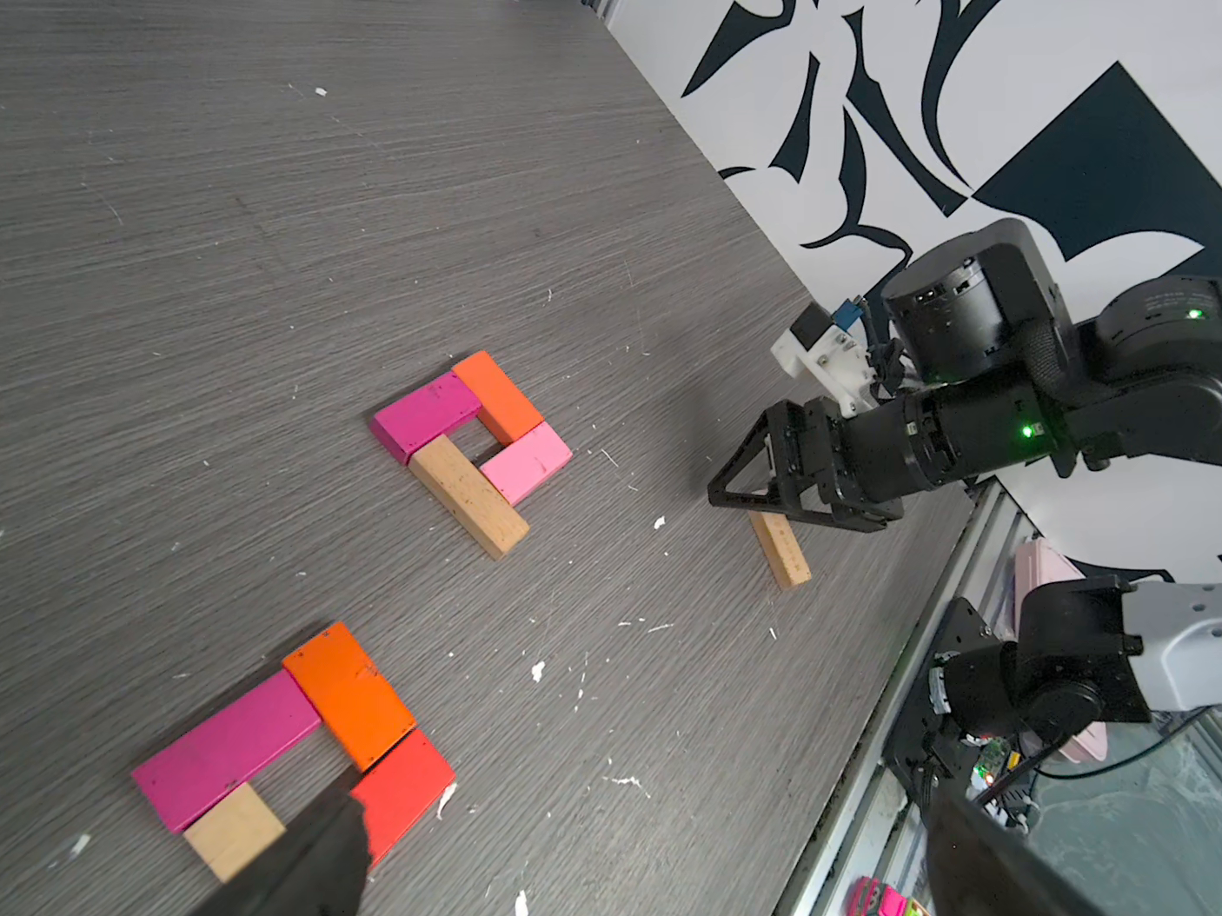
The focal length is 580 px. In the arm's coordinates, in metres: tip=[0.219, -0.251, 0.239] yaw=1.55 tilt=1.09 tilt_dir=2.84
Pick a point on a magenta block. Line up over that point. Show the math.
Magenta block: at (260, 726)
Going straight down, the gripper lands at: (399, 865)
Offset right in the picture ≈ -0.069 m
Offset up in the picture ≈ 0.047 m
Picture right, in the arm's axes = (cos(yaw), sin(yaw)) = (cos(1.55), sin(1.55)) = (0.021, 1.000)
Picture up, in the arm's axes = (-sin(yaw), cos(yaw)) = (-1.000, 0.021)
Move = offset right × picture right + offset up × picture up = -0.069 × (0.021, 1.000) + 0.047 × (-1.000, 0.021) = (-0.048, -0.068) m
Goal = tip + move = (0.219, -0.251) + (-0.048, -0.068) = (0.171, -0.319) m
Length of the move = √((-0.048)² + (-0.068)²) = 0.083 m
Lined up before the move (within 0.02 m)? 0.083 ≥ 0.02, so no
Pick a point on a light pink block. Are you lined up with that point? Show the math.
Light pink block: at (538, 454)
Going straight down, the gripper lands at: (399, 865)
Offset right in the picture ≈ 0.041 m
Offset up in the picture ≈ 0.216 m
Picture right, in the arm's axes = (cos(yaw), sin(yaw)) = (cos(1.55), sin(1.55)) = (0.021, 1.000)
Picture up, in the arm's axes = (-sin(yaw), cos(yaw)) = (-1.000, 0.021)
Move = offset right × picture right + offset up × picture up = 0.041 × (0.021, 1.000) + 0.216 × (-1.000, 0.021) = (-0.215, 0.046) m
Goal = tip + move = (0.219, -0.251) + (-0.215, 0.046) = (0.004, -0.205) m
Length of the move = √((-0.215)² + 0.046²) = 0.220 m
Lined up (within 0.02 m)? 0.220 ≥ 0.02, so no
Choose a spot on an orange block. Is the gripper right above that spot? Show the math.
Orange block: at (352, 697)
Going straight down, the gripper lands at: (399, 865)
Offset right in the picture ≈ -0.036 m
Offset up in the picture ≈ 0.061 m
Picture right, in the arm's axes = (cos(yaw), sin(yaw)) = (cos(1.55), sin(1.55)) = (0.021, 1.000)
Picture up, in the arm's axes = (-sin(yaw), cos(yaw)) = (-1.000, 0.021)
Move = offset right × picture right + offset up × picture up = -0.036 × (0.021, 1.000) + 0.061 × (-1.000, 0.021) = (-0.062, -0.035) m
Goal = tip + move = (0.219, -0.251) + (-0.062, -0.035) = (0.157, -0.286) m
Length of the move = √((-0.062)² + (-0.035)²) = 0.071 m
Lined up (within 0.02 m)? 0.071 ≥ 0.02, so no
